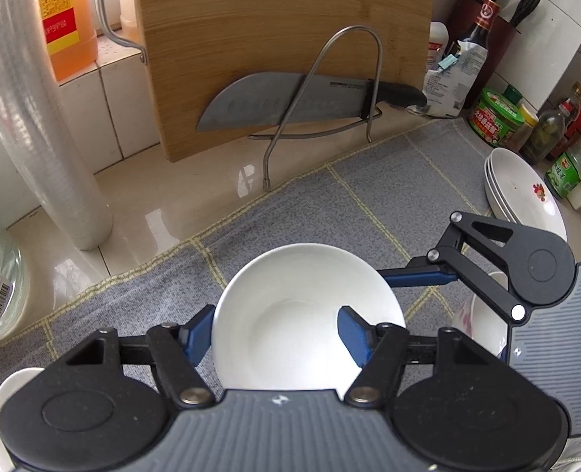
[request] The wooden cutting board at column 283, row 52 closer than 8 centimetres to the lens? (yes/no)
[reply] No.
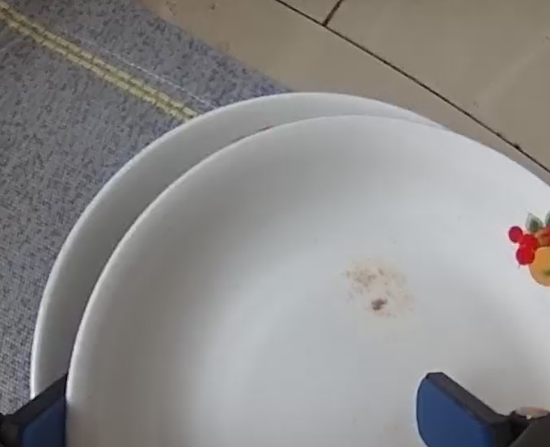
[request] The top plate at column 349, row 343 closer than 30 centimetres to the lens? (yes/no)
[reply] Yes.
